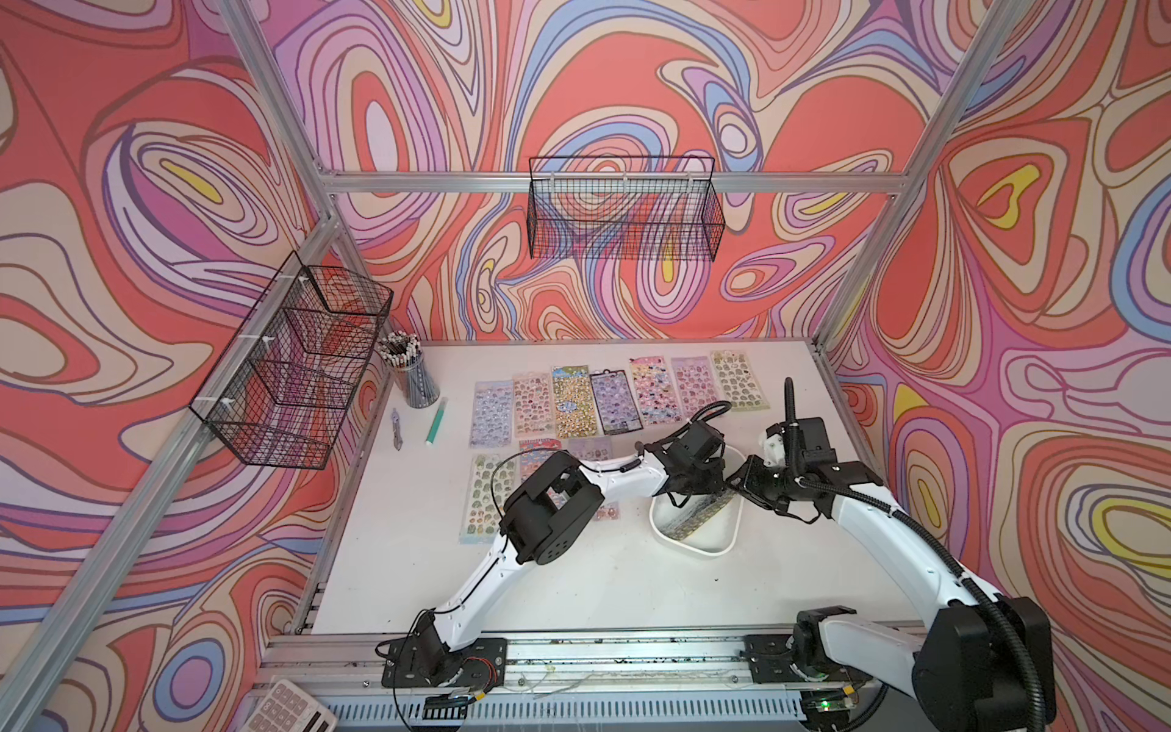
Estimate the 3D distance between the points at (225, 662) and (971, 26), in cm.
155.8
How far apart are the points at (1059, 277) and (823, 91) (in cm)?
48.4
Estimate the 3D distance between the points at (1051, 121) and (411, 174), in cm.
105.8
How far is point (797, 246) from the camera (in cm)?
104.5
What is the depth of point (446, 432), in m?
1.05
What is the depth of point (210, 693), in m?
0.65
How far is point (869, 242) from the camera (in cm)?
102.1
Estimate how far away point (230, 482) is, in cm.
70.1
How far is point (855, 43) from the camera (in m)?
0.76
